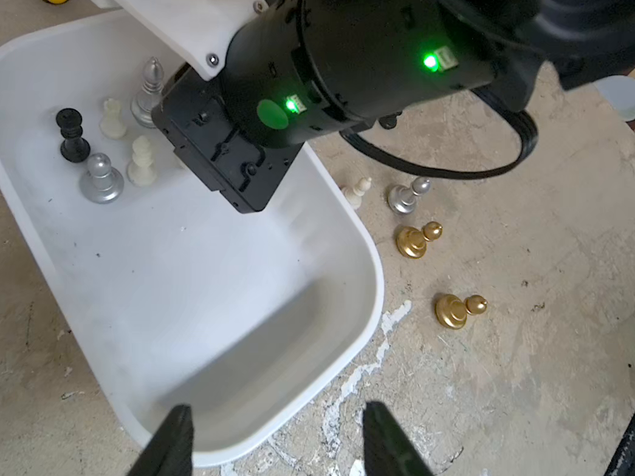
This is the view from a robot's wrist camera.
Prompt: If someone wants the gripper to touch the silver pawn seen at x=101, y=179, which way, right or left, should they move it in the camera's view?
Response: left

Prompt: Fill the blank with left or right so the sentence is correct for the camera view: 'The gripper is not to the ___ of the silver pawn seen at x=101, y=179.'
Response: left

